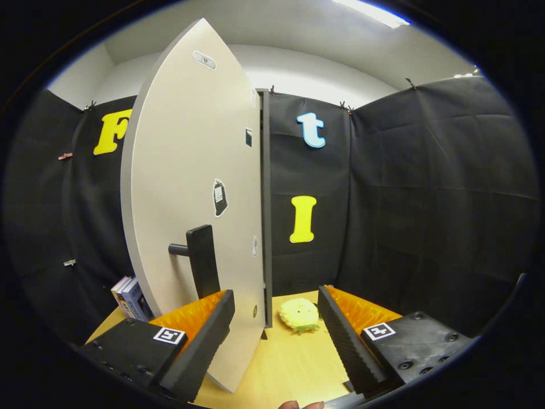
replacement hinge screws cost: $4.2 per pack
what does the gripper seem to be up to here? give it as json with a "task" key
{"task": "opening or closing a door with a black lever handle"}
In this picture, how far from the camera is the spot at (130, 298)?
44.6 cm
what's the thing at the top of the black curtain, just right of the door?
it's a blue letter t.
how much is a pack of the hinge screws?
$4.2 per pack
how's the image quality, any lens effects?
fisheye distortion with dark corners
